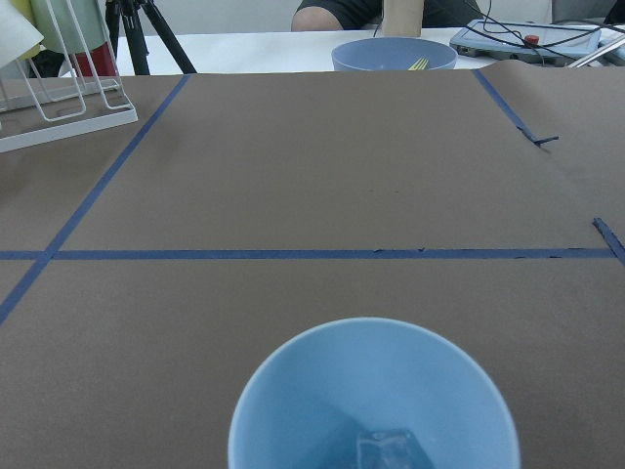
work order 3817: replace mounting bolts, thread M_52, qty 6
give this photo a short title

taped tabletop workspace

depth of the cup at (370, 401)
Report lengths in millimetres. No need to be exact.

Around 172 mm

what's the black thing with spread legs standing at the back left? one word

tripod

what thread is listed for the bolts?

M_52

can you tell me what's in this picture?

a table covered in brown paper and marked with blue tape, with a light blue container holding a clear block up front, and a white wire rack, a bowl and a seated person further back.

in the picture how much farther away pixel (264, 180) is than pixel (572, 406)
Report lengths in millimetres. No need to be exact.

Around 184 mm

